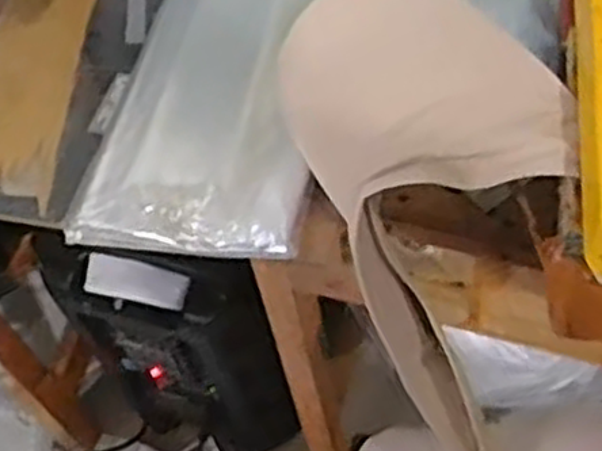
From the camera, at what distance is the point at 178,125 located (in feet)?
2.195

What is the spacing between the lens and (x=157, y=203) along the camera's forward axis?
60.4cm

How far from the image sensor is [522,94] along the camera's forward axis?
1.581 feet

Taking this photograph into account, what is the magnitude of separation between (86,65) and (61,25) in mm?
49

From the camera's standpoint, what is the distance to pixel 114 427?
4.396ft

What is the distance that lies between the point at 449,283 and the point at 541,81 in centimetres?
24.0

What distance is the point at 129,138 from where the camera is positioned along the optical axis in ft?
2.202

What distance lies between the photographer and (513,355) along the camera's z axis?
2.661 ft

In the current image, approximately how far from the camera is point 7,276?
4.883ft

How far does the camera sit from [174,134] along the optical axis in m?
0.665

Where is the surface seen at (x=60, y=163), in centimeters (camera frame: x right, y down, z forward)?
(-16.7, -4.4, 67.0)

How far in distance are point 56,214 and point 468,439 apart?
0.309 metres

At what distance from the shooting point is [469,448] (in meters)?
0.568

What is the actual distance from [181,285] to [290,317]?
7.38 inches

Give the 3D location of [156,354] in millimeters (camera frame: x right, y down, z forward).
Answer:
(-173, 156, 1152)

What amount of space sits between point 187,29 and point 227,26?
0.031 meters

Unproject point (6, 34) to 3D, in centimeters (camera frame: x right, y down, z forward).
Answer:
(-22.6, -14.8, 74.1)
